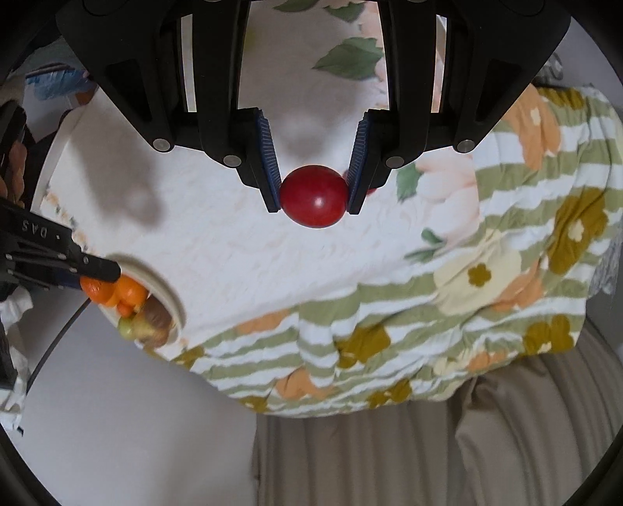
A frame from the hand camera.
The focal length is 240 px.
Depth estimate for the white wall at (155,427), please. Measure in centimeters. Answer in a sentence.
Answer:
The scene depth at the white wall at (155,427) is 65.9 centimeters.
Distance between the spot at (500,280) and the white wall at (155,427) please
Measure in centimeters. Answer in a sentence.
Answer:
The segment joining the spot at (500,280) and the white wall at (155,427) has a length of 130.7 centimeters.
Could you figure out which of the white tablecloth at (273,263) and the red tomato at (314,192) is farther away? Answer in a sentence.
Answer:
Between the white tablecloth at (273,263) and the red tomato at (314,192), the object deeper in the scene is the white tablecloth.
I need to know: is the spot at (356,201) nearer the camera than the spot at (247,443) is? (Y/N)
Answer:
Y.
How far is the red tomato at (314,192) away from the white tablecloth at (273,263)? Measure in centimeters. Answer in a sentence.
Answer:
Going straight from the red tomato at (314,192) to the white tablecloth at (273,263) covers 21.2 centimeters.
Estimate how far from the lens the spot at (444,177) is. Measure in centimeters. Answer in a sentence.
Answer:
Relative to the camera, the spot at (444,177) sits at a depth of 22.7 centimeters.
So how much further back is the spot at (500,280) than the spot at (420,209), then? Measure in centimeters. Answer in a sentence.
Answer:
Behind the spot at (420,209), at a greater camera distance, sits the spot at (500,280), by 24.1 centimeters.
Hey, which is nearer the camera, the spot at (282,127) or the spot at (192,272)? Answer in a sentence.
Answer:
When the spot at (282,127) and the spot at (192,272) are compared by distance to the camera, the closer is the spot at (282,127).
